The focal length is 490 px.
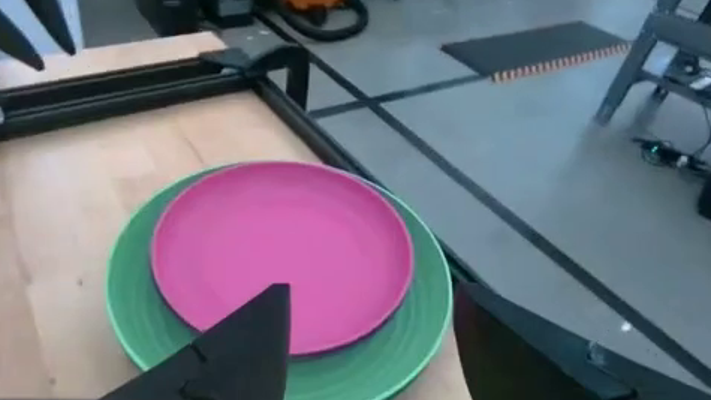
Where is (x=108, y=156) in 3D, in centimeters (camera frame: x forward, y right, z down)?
(48.4, -25.5, -4.5)

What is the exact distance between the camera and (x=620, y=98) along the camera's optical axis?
8.366 ft

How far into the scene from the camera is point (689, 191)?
2.204m

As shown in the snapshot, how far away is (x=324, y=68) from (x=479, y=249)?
1387 millimetres

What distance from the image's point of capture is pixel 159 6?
2490 mm

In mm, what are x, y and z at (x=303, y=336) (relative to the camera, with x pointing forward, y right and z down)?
(324, -36, 93)

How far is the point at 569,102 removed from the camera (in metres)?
2.701

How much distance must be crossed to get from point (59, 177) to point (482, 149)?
78.35 inches

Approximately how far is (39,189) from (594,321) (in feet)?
5.179

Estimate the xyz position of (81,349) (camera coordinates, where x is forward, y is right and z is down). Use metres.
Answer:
(0.323, -0.193, 0.105)

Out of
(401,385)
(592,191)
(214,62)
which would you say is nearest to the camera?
(401,385)

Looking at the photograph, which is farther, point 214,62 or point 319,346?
point 214,62

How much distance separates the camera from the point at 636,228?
195.2cm

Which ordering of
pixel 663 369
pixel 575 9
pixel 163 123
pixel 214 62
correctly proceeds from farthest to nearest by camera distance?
pixel 575 9, pixel 663 369, pixel 214 62, pixel 163 123

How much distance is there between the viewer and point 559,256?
176.0cm

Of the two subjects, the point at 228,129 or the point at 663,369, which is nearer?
the point at 228,129

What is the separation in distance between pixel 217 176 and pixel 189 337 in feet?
0.499

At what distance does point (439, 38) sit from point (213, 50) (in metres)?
2.656

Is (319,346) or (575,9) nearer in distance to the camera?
(319,346)

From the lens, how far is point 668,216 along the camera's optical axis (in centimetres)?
203.9

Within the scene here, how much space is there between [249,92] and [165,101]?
0.352 feet

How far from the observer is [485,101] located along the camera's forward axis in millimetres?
2588

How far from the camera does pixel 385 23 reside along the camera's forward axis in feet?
10.371
